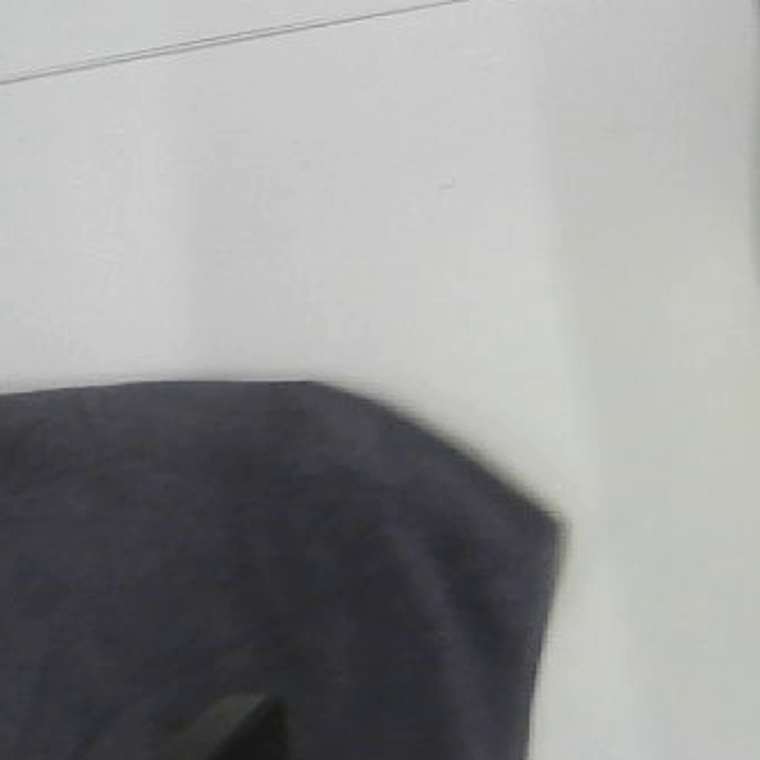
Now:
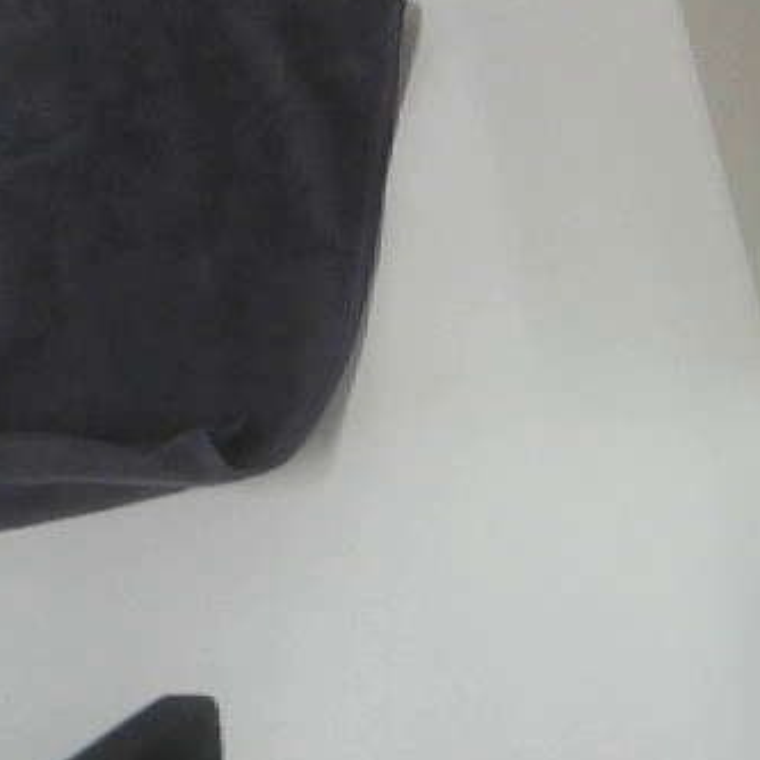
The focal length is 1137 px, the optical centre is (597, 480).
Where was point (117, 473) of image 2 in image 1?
out of view
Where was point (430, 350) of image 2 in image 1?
out of view
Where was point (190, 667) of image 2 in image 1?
out of view
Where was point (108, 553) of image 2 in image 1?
out of view
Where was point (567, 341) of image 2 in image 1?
out of view
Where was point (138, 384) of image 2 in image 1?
out of view
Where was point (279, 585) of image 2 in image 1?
out of view
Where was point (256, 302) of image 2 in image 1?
out of view
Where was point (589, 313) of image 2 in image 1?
out of view
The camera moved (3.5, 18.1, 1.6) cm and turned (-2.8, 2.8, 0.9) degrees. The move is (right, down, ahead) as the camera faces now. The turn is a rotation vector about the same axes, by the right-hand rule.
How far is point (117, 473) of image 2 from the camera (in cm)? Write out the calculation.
In image 1: out of view, so can't triangulate
Depth ~ 38.7 cm
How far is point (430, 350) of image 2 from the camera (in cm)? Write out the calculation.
In image 1: out of view, so can't triangulate
Depth ~ 42.3 cm
